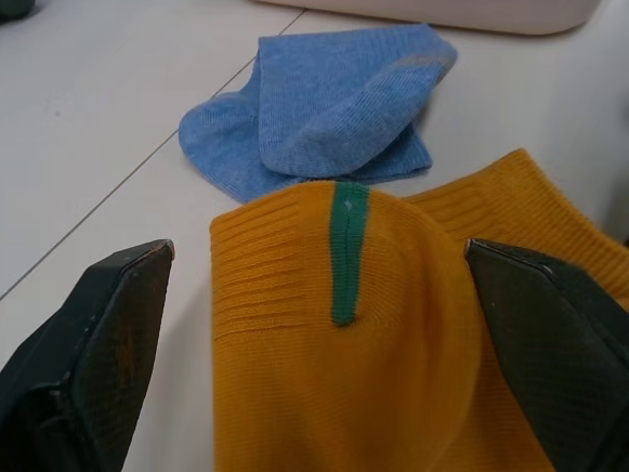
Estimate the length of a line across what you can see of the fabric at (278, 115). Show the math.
Real span ~ 11.0 cm
Edge pixels: (179, 130), (429, 94)
Span in pixels = sqrt((429 - 179)**2 + (130 - 94)**2) = 253 px
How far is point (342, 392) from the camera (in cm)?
10.0
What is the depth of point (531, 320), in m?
0.076
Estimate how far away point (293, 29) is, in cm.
26.7
